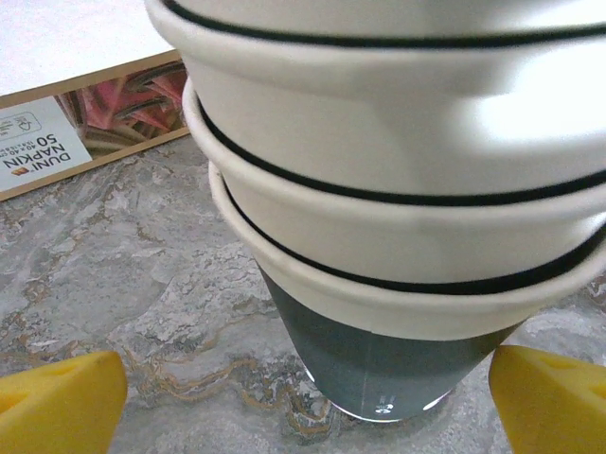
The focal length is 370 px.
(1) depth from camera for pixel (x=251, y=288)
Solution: Looks like 18.2 cm.
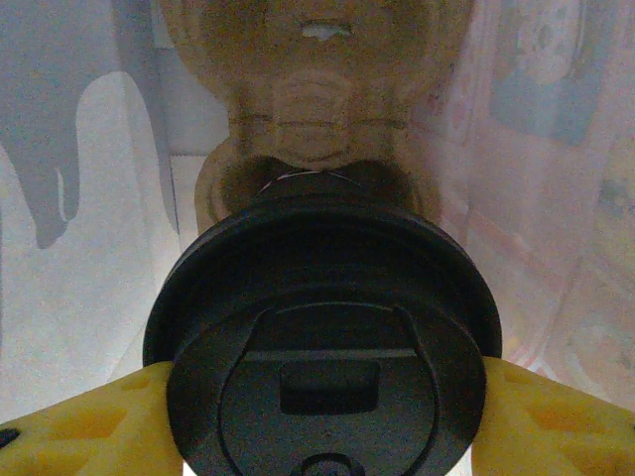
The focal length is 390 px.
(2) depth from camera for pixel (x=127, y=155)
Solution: Looks like 19.6 cm.
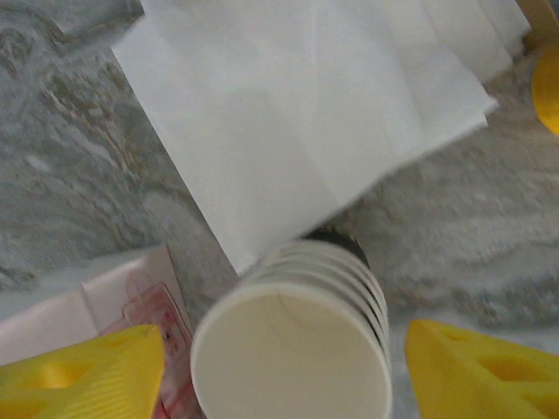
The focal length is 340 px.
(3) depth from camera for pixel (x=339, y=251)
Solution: Looks like 20.0 cm.
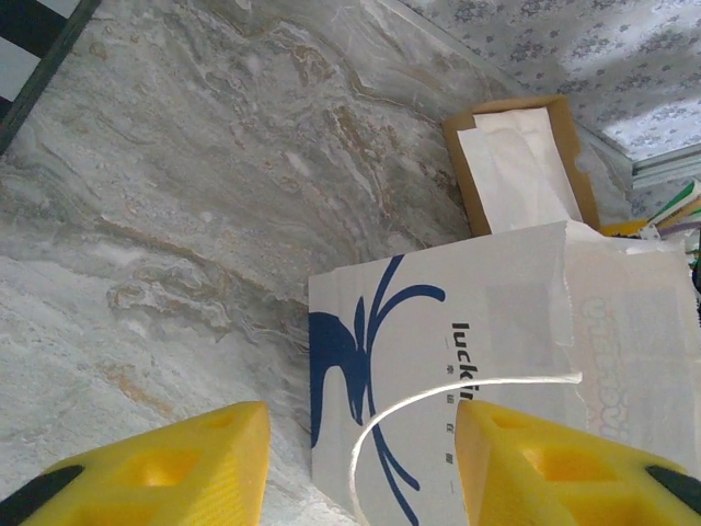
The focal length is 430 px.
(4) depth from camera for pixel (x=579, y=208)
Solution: Looks like 66.5 cm.
